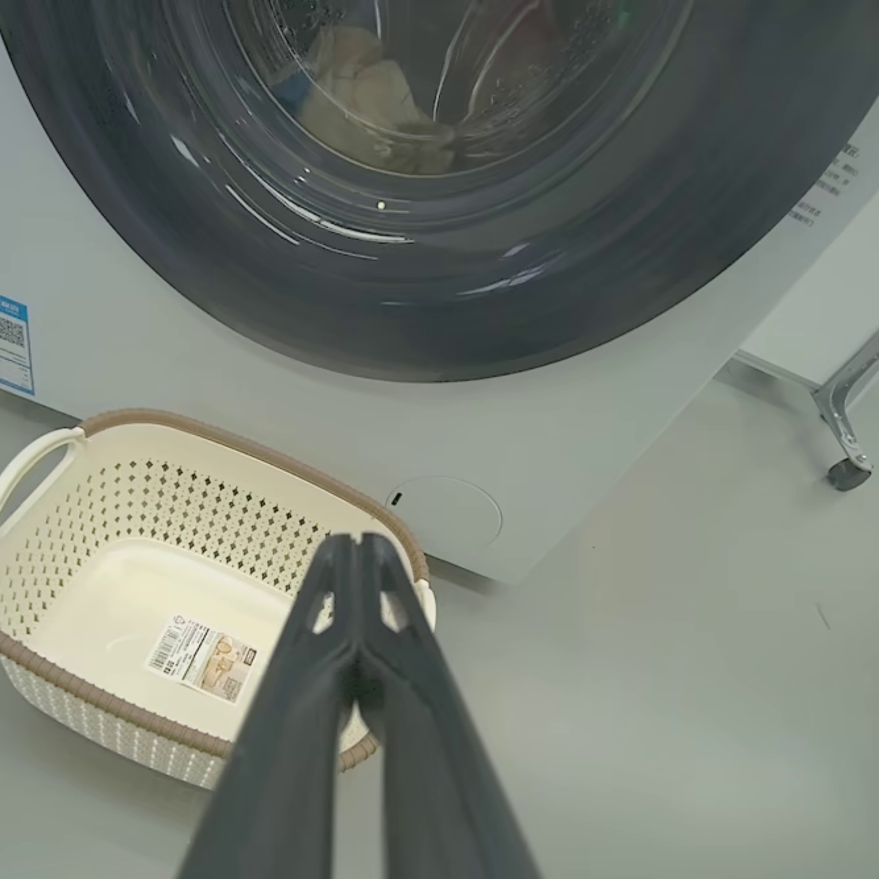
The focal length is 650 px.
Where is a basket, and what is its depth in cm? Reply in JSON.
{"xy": [132, 577], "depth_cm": 57.0}
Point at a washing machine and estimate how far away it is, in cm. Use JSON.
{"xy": [402, 232], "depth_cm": 44.3}
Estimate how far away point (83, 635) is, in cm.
51.7
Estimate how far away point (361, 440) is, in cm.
57.4
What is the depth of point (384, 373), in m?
0.47
